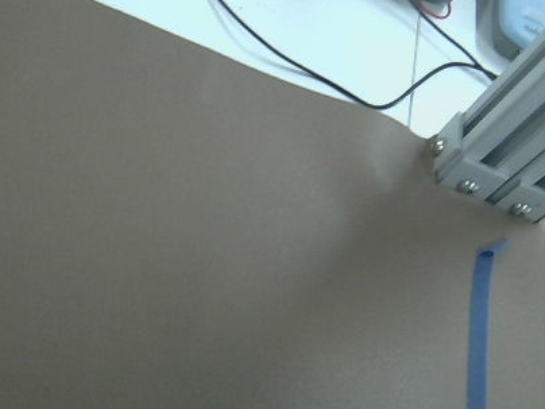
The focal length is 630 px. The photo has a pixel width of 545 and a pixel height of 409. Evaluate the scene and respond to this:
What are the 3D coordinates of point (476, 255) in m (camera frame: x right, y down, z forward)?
(0.103, 0.026, 0.315)

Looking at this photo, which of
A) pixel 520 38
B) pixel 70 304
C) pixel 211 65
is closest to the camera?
pixel 70 304

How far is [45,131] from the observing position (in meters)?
0.266

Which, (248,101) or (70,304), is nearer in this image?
(70,304)

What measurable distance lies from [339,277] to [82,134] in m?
0.128

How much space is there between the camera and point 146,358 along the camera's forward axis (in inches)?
9.02

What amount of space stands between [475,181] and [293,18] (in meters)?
0.271

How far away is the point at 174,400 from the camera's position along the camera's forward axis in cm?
22.4

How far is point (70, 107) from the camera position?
27.8cm

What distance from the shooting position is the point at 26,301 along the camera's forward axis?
0.739 feet

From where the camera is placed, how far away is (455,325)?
11.31 inches

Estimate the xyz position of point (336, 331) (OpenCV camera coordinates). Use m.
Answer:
(0.027, 0.054, 0.263)

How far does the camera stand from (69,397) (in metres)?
0.212

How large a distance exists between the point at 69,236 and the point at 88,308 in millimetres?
31

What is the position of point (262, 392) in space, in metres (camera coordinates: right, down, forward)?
(-0.004, 0.072, 0.237)

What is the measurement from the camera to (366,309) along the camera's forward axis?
27.4cm

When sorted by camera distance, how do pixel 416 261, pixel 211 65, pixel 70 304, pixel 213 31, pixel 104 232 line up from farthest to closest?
pixel 213 31
pixel 211 65
pixel 416 261
pixel 104 232
pixel 70 304

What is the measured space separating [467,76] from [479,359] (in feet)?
1.181

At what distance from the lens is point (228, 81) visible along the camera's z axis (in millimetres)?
318

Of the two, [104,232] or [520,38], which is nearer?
[104,232]

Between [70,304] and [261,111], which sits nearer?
[70,304]

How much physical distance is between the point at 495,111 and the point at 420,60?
28.6 cm
